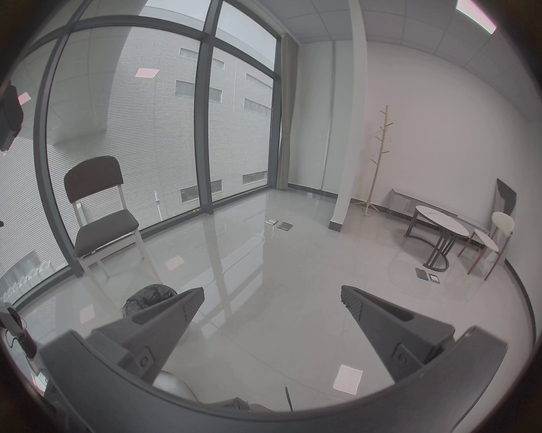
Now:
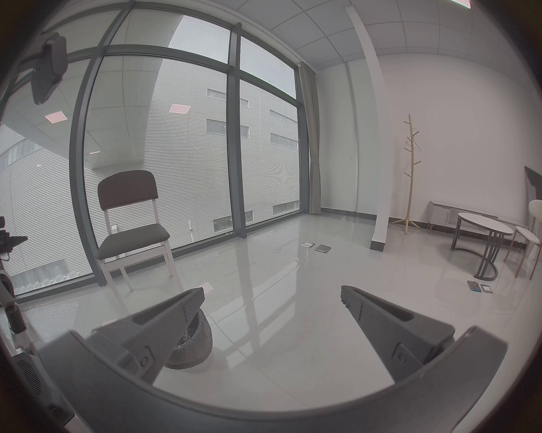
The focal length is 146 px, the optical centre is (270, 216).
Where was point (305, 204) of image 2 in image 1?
[273, 179]
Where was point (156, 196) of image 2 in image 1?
[121, 181]
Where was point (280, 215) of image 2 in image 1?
[247, 189]
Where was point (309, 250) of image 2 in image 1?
[273, 226]
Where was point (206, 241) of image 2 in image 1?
[174, 219]
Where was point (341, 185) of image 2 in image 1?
[309, 164]
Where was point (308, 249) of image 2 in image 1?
[272, 226]
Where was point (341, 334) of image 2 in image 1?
[294, 305]
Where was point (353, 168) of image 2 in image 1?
[322, 148]
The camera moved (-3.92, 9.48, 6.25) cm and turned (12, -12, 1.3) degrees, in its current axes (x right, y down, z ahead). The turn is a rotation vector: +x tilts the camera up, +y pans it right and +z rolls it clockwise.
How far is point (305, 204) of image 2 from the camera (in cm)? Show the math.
Same point in image 1: (273, 179)
Lens distortion: small
With the camera's turn undone = (273, 179) rotated by (-12, 12, -1.3) degrees = (303, 210)
Parallax in y = 210 - 204 = 6 px, too small to triangulate
Depth ≈ 272.3 cm
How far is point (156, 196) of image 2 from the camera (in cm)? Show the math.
Same point in image 1: (121, 181)
Lens distortion: too large to triangulate
Depth ≈ 80.9 cm
